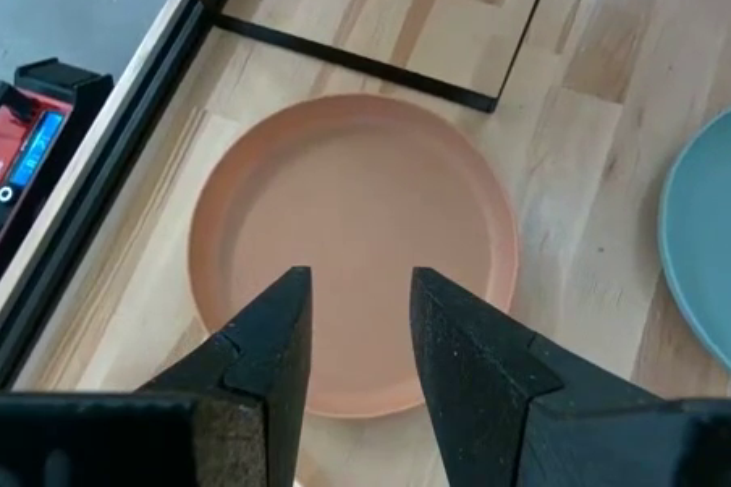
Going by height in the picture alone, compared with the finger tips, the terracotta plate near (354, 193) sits higher.
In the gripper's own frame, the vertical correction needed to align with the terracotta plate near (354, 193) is 0.051 metres down.
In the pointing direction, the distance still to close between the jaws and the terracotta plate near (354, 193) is 0.209 metres.
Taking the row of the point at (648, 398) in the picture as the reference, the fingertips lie above it.
